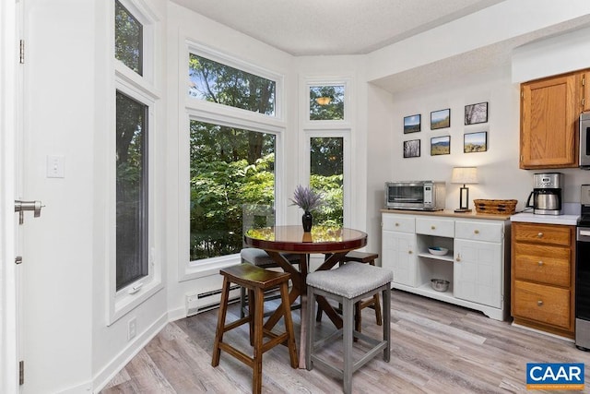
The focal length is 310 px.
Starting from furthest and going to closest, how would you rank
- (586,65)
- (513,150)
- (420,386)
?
(513,150) → (586,65) → (420,386)

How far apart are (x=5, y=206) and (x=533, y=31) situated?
3529 millimetres

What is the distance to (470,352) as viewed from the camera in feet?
7.43

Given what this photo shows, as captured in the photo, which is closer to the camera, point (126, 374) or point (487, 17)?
point (126, 374)

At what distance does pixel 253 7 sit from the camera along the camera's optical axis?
2875mm

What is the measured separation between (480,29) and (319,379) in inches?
127

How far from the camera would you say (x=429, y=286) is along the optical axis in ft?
11.4

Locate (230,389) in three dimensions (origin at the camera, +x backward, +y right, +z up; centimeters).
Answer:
(-183, -38, -113)

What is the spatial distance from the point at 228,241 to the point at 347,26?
2558 millimetres

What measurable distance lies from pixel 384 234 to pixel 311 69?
2210 mm

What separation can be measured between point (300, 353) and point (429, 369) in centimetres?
85

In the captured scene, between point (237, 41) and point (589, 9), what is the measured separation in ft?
9.80

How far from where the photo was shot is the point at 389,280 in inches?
81.2

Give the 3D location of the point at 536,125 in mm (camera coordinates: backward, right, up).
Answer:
(-2770, 2143, 629)

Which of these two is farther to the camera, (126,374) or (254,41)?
(254,41)

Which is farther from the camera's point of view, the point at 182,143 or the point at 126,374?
the point at 182,143

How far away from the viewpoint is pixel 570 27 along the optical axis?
2.52 m

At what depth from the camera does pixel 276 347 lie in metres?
2.35

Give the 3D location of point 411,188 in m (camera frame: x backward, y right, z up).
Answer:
(-3.53, 1.32, 0.09)

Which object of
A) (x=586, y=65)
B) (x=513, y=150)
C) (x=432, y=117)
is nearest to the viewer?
(x=586, y=65)

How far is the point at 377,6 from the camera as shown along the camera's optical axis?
2.81 m

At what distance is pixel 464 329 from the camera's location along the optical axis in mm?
2633

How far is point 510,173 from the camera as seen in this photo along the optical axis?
3.21m
